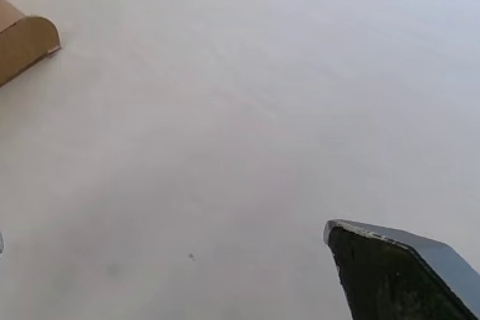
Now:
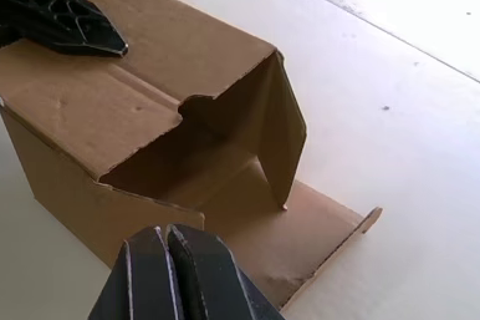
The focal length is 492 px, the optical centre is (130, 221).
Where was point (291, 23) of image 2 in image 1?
out of view
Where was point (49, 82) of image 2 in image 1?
out of view
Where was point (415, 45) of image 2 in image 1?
out of view
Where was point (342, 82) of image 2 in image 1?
out of view
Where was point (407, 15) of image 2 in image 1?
out of view
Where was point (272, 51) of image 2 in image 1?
out of view
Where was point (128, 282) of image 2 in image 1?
on the gripper
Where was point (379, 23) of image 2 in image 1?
out of view
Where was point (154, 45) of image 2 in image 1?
out of view
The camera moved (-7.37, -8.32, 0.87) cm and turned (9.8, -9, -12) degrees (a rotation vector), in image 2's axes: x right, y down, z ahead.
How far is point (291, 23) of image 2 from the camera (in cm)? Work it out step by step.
Match in image 1: out of view, so can't triangulate
Depth by eye ≈ 34.2 cm
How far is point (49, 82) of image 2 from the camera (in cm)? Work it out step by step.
Match in image 1: out of view, so can't triangulate
Depth by eye ≈ 20.0 cm
